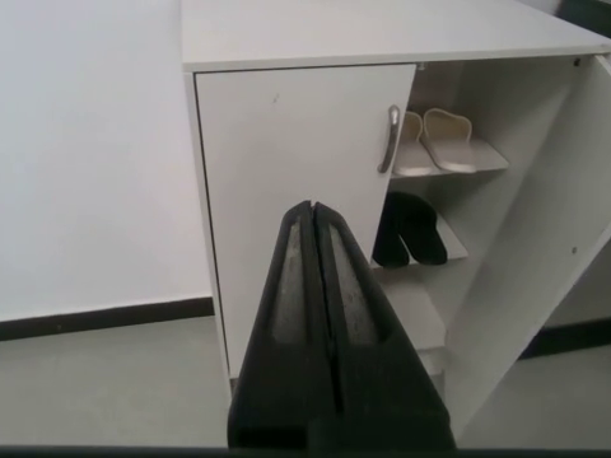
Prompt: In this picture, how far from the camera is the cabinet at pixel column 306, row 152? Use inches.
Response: 22.3in

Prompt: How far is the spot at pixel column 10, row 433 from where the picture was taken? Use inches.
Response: 38.4in

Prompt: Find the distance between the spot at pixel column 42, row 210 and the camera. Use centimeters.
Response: 89.7cm

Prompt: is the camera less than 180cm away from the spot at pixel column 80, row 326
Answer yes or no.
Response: yes

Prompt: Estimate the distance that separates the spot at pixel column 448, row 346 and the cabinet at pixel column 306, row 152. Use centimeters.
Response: 77.3cm

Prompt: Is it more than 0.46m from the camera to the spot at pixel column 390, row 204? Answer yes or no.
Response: yes

